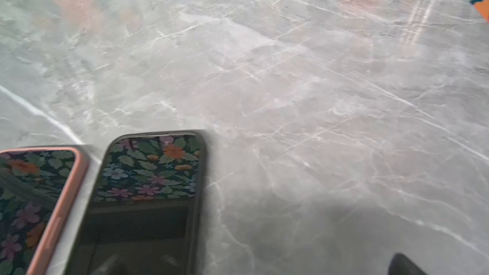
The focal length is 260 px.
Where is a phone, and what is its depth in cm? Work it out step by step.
Location: (141, 218)
Edges: (76, 236), (195, 250)
Apparent span = sqrt((195 - 76)^2 + (250 - 236)^2) = 120 px
Actual span: about 7.4 cm
Distance = focal length * actual span / apparent span = 260 * 7.4 / 120 = 16.0 cm
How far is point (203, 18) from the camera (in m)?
0.304
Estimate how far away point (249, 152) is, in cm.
19.7
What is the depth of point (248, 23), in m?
0.294
